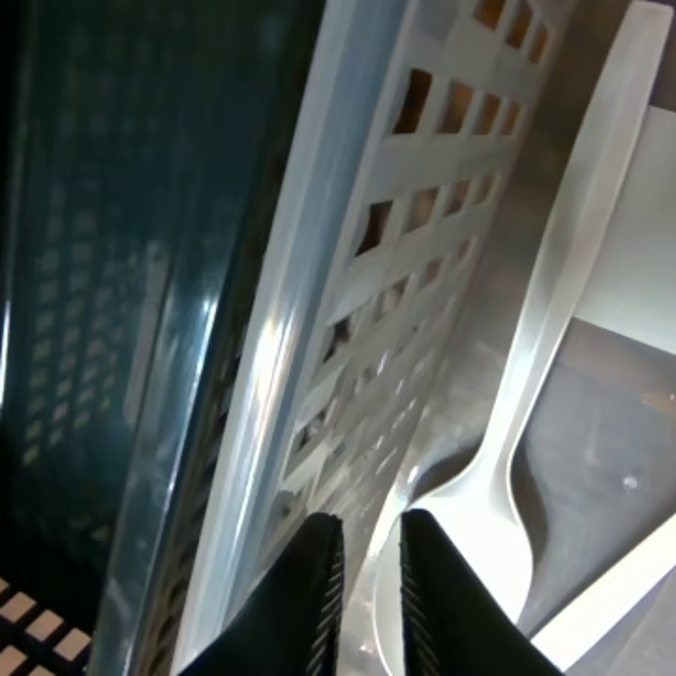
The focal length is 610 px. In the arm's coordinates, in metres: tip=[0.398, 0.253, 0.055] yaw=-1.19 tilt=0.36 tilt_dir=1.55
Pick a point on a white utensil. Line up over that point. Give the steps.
White utensil: at (472, 506)
Going straight down, the gripper lands at: (442, 409)
Error right in the picture: about 0.009 m
Error up in the picture: about -0.025 m
Picture right, in the arm's axes = (cos(yaw), sin(yaw)) = (cos(-1.19), sin(-1.19)) = (0.372, -0.928)
Picture up, in the arm's axes = (-sin(yaw), cos(yaw)) = (0.928, 0.372)
Move = error right * picture right + error up * picture up = 0.009 * (0.372, -0.928) + (-0.025) * (0.928, 0.372) = (-0.020, -0.018) m
Target = tip + move = (0.398, 0.253) + (-0.020, -0.018) = (0.378, 0.235) m
Length of the move = sqrt((-0.020)^2 + (-0.018)^2) = 0.027 m
Lined up already (within 0.02 m)? 0.027 >= 0.02, so no
